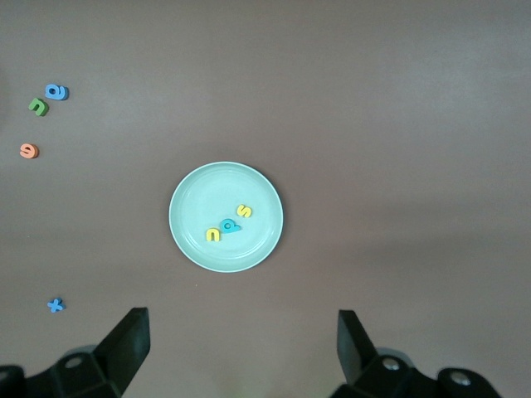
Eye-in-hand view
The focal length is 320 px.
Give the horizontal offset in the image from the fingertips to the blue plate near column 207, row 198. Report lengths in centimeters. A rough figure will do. left by 9
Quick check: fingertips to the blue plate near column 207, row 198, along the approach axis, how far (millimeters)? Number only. 416
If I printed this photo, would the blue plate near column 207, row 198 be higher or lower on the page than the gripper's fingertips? higher
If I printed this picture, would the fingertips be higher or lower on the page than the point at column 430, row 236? lower
